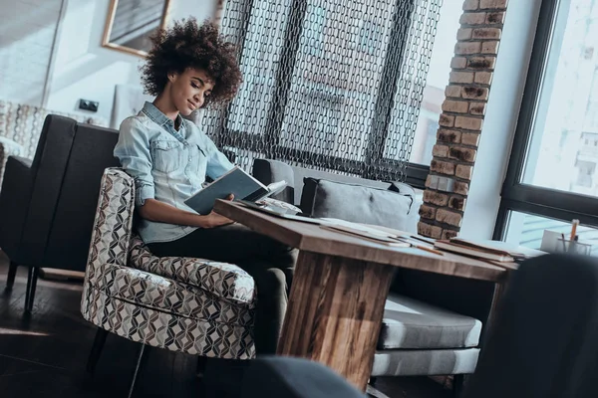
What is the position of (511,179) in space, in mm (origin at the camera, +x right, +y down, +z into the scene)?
(1095, -100, 3674)

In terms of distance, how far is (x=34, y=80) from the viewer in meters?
5.78

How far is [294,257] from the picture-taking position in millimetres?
2578

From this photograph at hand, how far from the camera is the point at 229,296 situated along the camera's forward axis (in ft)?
7.50

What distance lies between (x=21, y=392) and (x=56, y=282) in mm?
1744

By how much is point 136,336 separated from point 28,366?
19.8 inches

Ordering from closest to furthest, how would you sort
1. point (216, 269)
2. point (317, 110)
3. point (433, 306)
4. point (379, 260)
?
point (379, 260)
point (216, 269)
point (433, 306)
point (317, 110)

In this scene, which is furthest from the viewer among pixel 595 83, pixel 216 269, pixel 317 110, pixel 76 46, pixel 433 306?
pixel 76 46

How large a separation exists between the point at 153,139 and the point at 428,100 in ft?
6.74

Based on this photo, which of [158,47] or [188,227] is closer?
[188,227]

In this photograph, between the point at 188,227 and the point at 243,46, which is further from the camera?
the point at 243,46

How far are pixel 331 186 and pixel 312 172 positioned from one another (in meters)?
0.26

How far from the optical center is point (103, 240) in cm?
243

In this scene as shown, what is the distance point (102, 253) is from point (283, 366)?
187cm

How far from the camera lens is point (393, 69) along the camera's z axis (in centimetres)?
403

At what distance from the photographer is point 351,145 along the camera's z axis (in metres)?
4.00

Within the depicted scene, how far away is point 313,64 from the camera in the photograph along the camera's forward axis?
4.00m

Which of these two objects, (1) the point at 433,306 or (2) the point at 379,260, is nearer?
(2) the point at 379,260

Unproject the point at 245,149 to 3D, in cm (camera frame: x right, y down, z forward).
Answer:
(-29, -27, 385)

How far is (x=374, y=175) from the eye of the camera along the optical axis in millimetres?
3955

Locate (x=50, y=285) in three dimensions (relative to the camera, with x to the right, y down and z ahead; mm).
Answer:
(-1337, 463, 3838)

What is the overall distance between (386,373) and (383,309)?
0.51 m

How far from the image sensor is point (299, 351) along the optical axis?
1.85 m
